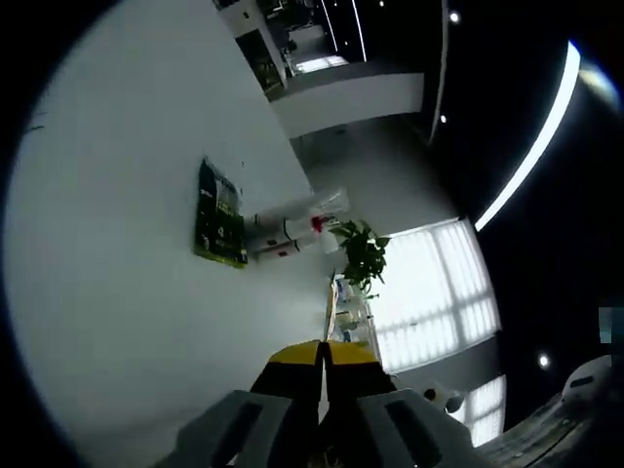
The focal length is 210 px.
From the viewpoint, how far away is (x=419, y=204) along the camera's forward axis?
8.522 feet

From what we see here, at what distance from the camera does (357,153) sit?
300.5cm

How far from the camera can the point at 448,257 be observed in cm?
235.3

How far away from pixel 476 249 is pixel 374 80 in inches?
102.47

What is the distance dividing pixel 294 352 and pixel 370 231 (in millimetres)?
1229

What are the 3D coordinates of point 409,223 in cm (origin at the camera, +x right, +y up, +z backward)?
(117.0, 31.0, -255.5)

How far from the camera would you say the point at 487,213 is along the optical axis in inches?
68.23

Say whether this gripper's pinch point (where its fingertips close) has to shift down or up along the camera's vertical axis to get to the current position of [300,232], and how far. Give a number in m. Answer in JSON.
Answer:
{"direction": "up", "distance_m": 0.074}

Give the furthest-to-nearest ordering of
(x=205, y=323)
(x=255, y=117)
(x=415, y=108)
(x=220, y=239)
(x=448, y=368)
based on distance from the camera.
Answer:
1. (x=415, y=108)
2. (x=448, y=368)
3. (x=255, y=117)
4. (x=220, y=239)
5. (x=205, y=323)

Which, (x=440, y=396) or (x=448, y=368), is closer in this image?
(x=440, y=396)

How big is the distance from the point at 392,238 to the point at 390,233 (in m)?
0.074

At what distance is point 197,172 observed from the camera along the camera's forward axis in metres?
0.239

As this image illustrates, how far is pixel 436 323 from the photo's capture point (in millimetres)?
2145

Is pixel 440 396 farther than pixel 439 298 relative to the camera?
No

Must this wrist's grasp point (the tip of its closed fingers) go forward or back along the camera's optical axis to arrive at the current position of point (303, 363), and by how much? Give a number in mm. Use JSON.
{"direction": "back", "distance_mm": 45}

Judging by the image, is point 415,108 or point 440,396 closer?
point 440,396

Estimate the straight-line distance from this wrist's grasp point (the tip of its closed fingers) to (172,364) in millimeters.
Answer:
146

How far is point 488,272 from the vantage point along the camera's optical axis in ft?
7.023

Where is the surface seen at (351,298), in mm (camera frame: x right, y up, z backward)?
(197, -335, -1297)

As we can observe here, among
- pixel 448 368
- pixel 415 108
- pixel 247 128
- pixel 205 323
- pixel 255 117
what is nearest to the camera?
pixel 205 323

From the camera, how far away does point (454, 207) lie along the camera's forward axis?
2487 mm

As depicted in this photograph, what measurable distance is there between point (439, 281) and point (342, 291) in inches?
75.34

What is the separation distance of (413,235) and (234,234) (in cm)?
263.8

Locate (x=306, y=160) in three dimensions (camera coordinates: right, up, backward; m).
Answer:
(-0.233, 1.407, -3.133)

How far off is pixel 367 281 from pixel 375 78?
2400 millimetres

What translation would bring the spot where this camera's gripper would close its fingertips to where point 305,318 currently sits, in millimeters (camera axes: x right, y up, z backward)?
(-40, -147, -422)

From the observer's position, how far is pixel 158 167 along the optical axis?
0.540 ft
